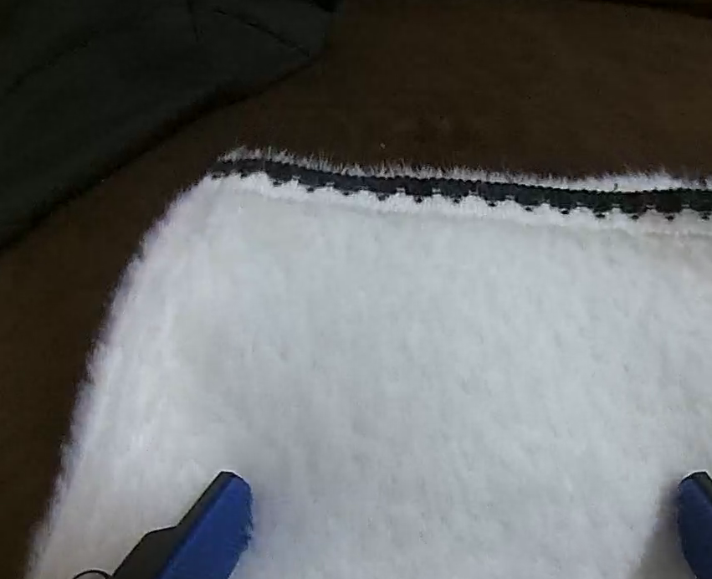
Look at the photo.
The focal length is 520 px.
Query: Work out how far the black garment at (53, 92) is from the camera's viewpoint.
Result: 26.8 centimeters
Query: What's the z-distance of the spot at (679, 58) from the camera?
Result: 27.7 centimeters
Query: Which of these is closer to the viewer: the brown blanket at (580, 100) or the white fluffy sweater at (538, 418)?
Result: the white fluffy sweater
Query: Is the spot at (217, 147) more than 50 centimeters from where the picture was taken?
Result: no
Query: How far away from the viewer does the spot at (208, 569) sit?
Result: 8.5 centimeters
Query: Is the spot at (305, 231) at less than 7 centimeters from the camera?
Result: no
